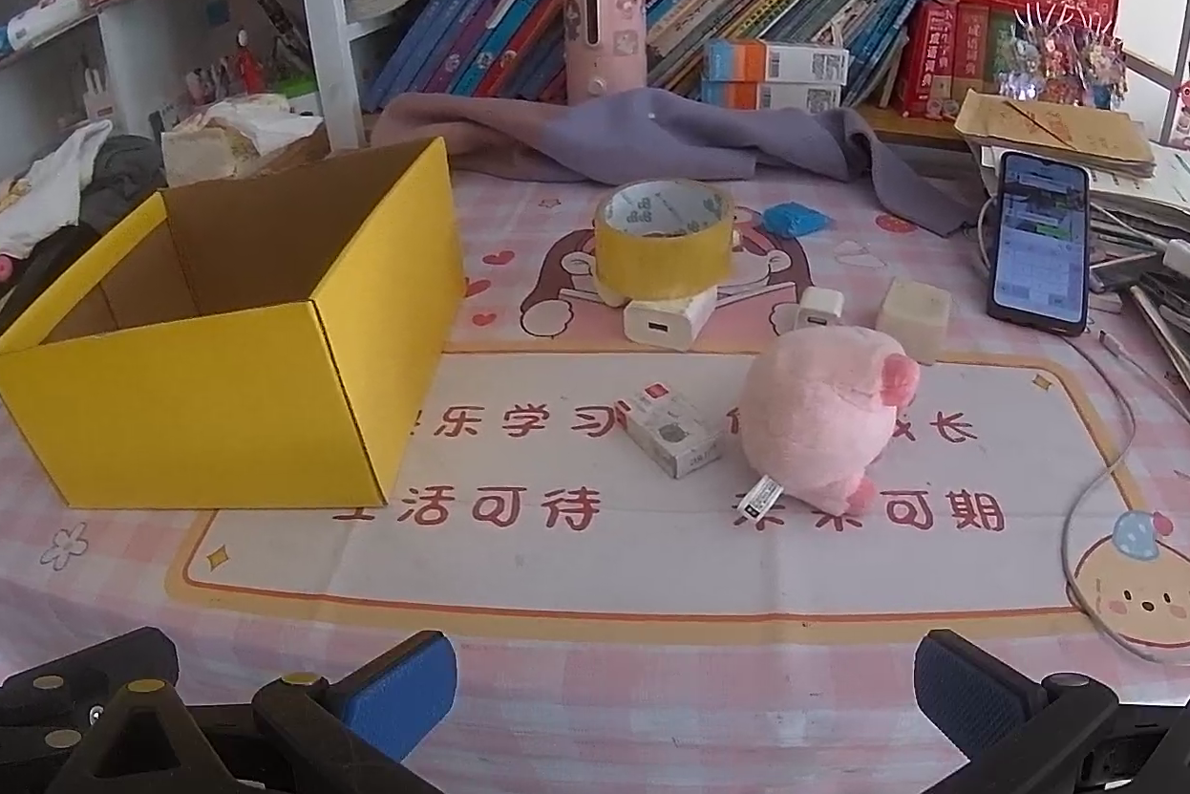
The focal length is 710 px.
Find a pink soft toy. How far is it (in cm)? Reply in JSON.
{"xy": [825, 394], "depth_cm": 28.9}
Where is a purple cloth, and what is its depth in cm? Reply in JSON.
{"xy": [639, 135], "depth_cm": 59.0}
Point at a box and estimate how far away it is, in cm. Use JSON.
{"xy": [241, 346], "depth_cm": 25.4}
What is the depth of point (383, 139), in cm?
58.5
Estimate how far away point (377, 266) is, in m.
0.312
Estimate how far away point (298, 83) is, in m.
0.691
